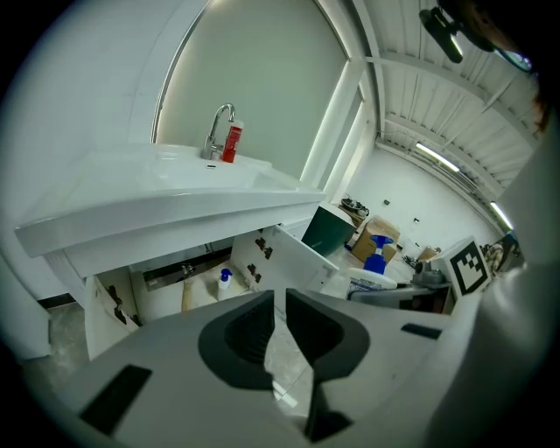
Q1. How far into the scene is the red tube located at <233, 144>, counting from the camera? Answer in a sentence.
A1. The red tube located at <233, 144> has a depth from the camera of 22.8 inches.

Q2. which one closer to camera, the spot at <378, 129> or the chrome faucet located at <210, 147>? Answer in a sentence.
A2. From the camera's viewpoint, the closer of the spot at <378, 129> and the chrome faucet located at <210, 147> is the chrome faucet located at <210, 147>.

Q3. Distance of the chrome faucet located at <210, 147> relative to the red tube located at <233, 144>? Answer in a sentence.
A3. Taking depth into account, the red tube located at <233, 144> and the chrome faucet located at <210, 147> are 4.5 inches apart.

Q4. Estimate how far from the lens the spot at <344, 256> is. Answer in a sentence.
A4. The z-distance from the camera to the spot at <344, 256> is 71.4 inches.

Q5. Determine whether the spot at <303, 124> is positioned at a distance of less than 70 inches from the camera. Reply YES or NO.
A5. YES

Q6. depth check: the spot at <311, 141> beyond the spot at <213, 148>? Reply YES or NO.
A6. YES

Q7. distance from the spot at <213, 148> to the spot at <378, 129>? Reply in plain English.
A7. Straight-line distance, the spot at <213, 148> to the spot at <378, 129>: 180.1 inches.

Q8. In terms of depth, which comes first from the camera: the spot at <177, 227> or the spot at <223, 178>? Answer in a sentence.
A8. Looking at the spot at <177, 227> and the spot at <223, 178>, what sits nearer the lens is the spot at <177, 227>.

